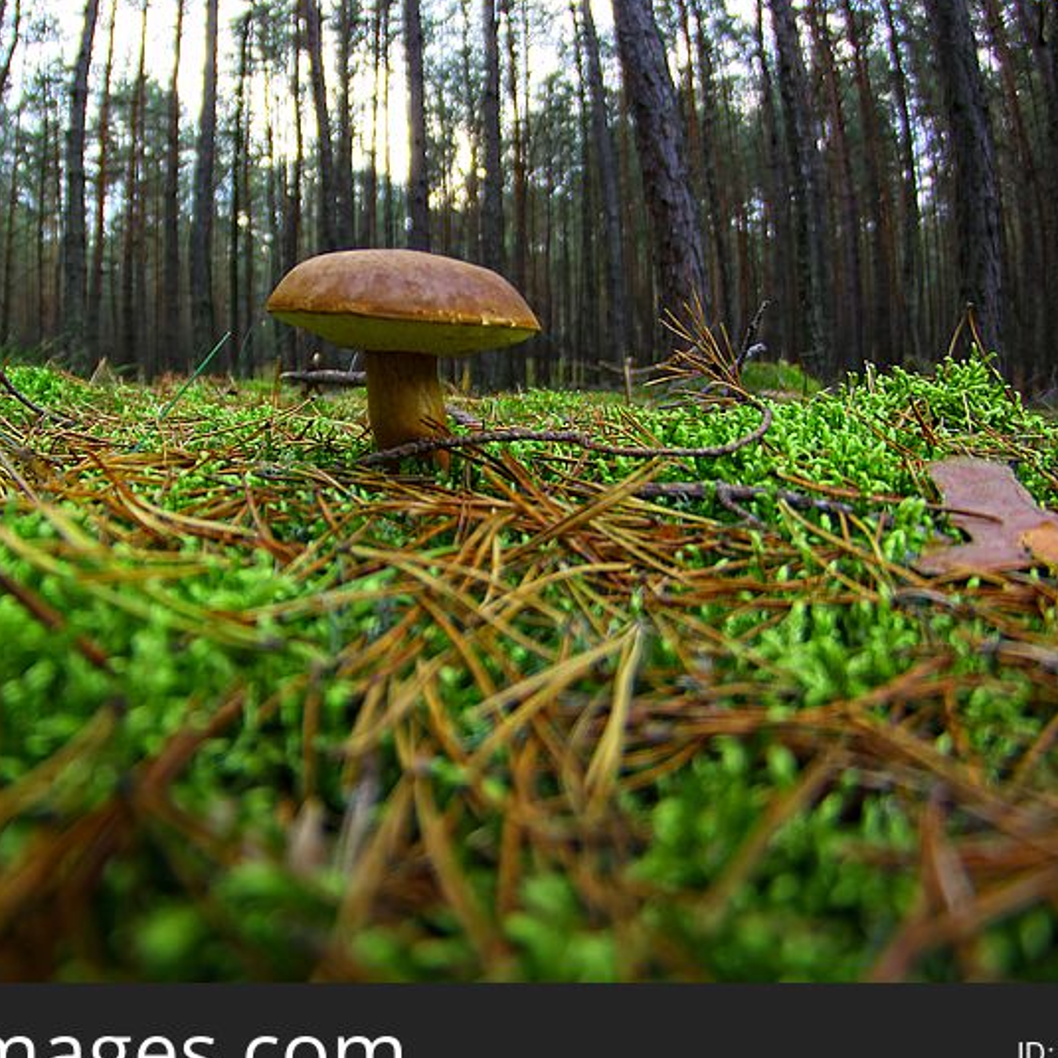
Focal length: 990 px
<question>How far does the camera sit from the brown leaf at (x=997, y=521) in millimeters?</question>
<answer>About 253 mm</answer>
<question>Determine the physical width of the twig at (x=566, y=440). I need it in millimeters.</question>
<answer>About 4 mm</answer>
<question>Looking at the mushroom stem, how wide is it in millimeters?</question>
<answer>About 26 mm</answer>
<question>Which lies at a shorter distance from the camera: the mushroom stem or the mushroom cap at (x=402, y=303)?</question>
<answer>The mushroom cap</answer>
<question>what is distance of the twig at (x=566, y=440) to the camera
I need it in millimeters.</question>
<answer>About 296 mm</answer>
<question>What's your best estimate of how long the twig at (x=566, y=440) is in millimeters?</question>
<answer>About 123 mm</answer>
